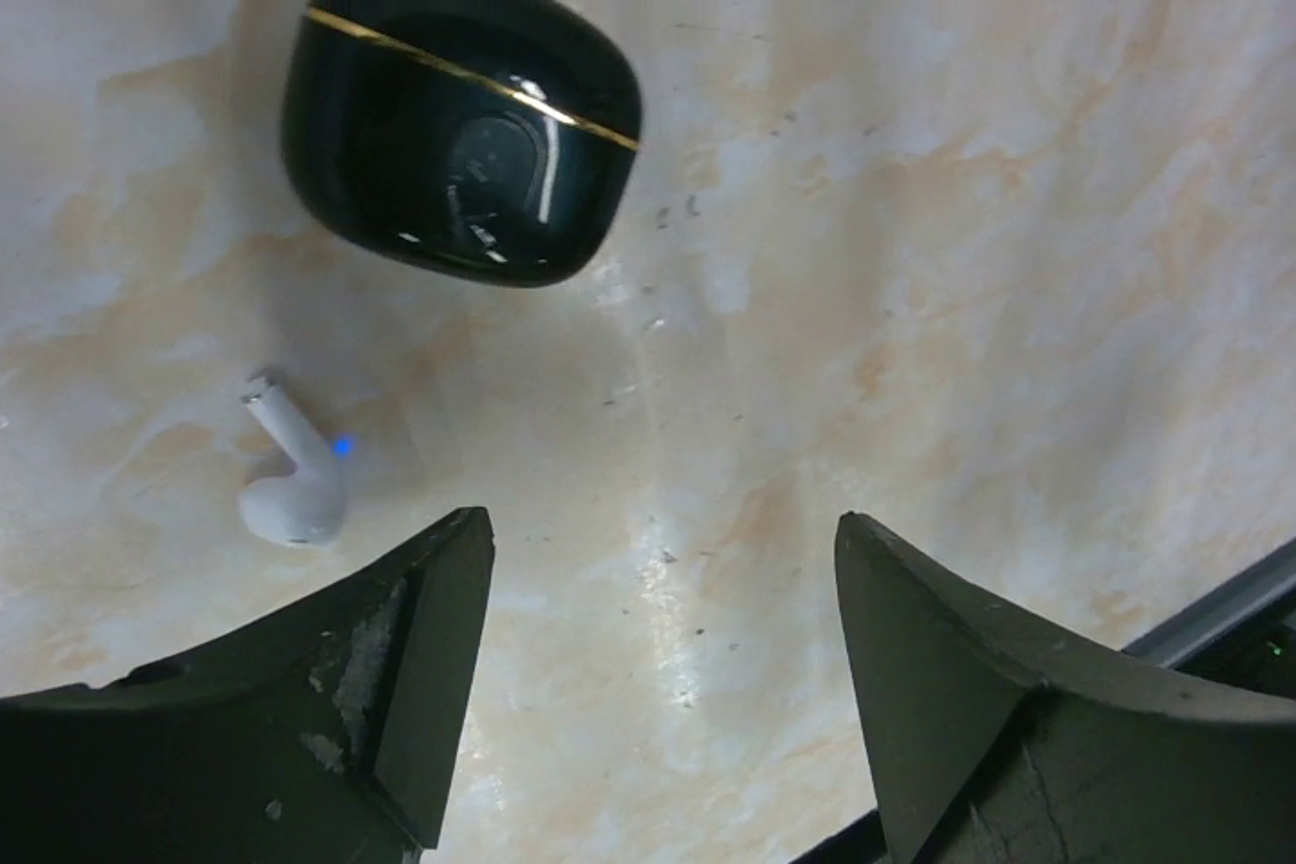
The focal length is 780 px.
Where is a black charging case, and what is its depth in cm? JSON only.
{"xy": [461, 107], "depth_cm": 11.0}
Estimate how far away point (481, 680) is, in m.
0.190
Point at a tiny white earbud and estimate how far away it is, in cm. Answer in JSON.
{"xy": [296, 504], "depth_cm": 14.9}
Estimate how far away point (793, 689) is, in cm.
25.4
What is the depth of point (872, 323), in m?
0.199
